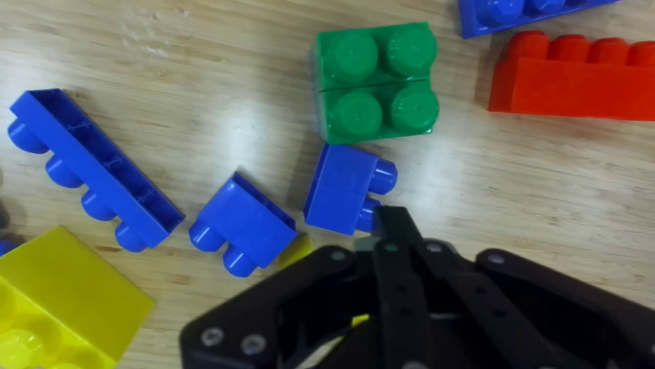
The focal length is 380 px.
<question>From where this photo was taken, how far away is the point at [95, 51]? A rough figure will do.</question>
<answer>262 mm.</answer>
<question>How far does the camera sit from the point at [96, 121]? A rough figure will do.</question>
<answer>272 mm.</answer>
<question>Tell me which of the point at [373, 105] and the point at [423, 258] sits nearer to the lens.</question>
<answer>The point at [423, 258].</answer>
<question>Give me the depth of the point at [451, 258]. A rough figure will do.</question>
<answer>123 mm.</answer>
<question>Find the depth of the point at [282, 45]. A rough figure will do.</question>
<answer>275 mm.</answer>
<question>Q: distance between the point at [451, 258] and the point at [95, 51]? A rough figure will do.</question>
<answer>271 mm.</answer>
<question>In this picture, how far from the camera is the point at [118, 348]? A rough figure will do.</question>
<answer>241 mm.</answer>
